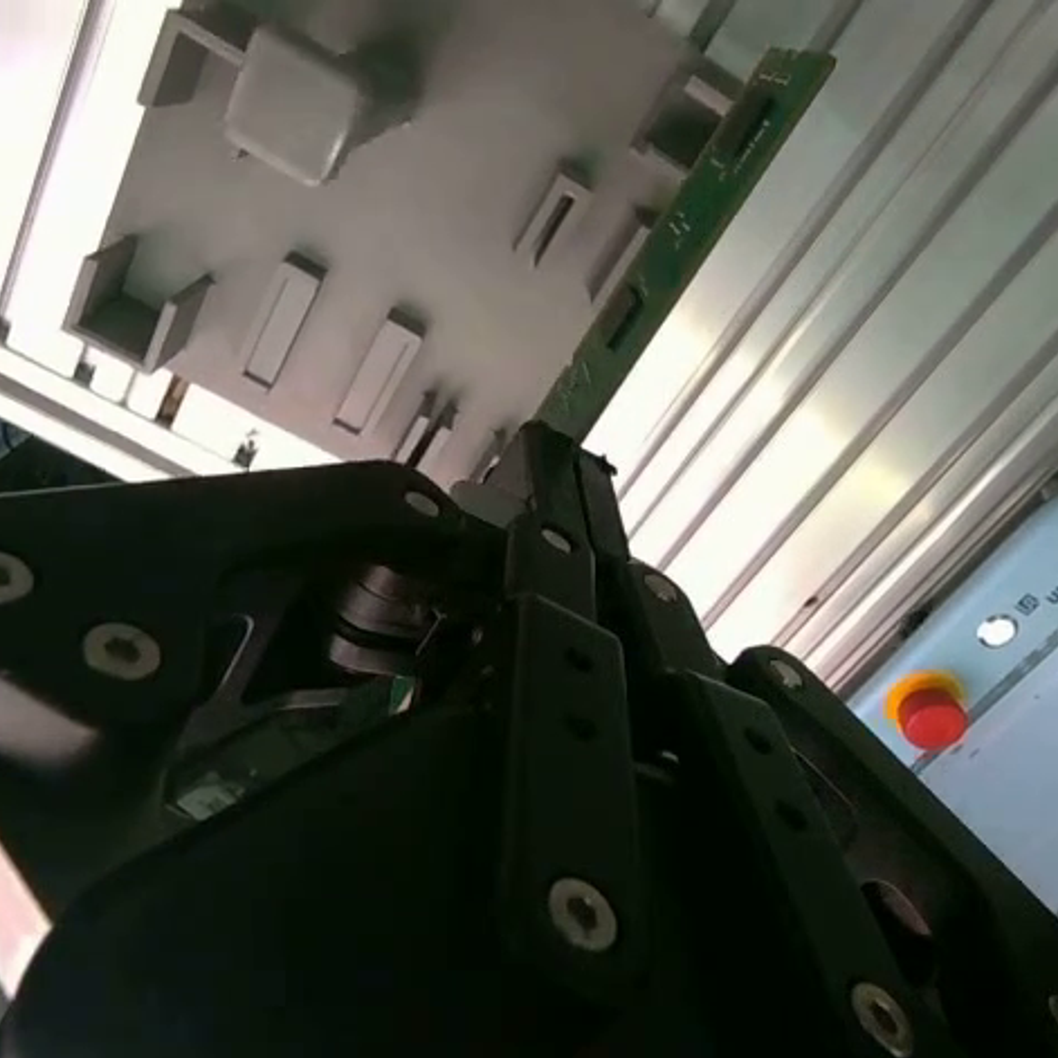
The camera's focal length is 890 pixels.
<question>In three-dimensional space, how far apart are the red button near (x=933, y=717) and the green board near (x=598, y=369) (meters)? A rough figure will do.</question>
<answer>~0.32 m.</answer>
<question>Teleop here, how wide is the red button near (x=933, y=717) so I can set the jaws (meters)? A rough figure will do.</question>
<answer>~0.03 m.</answer>
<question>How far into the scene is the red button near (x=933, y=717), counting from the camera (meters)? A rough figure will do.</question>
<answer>~0.41 m.</answer>
